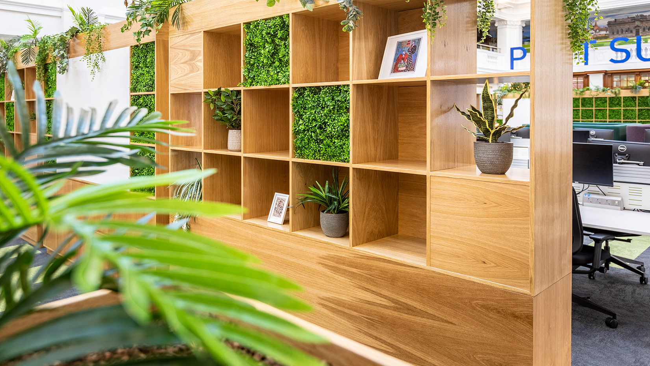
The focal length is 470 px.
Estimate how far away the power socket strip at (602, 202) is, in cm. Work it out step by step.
Opposite edges: (582, 199), (623, 203)
Actual size ≈ 34.0 cm
Apparent size = √((623 - 582)² + (203 - 199)²) = 41 px
Depth = focal length × actual size / apparent size = 470 × 34.0 / 41 = 389.8 cm
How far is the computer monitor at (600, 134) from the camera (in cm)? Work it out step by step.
Opposite edges: (590, 133), (613, 134)
Actual size ≈ 33.2 cm
Apparent size = √((613 - 590)² + (134 - 133)²) = 23 px
Depth = focal length × actual size / apparent size = 470 × 33.2 / 23 = 678.4 cm
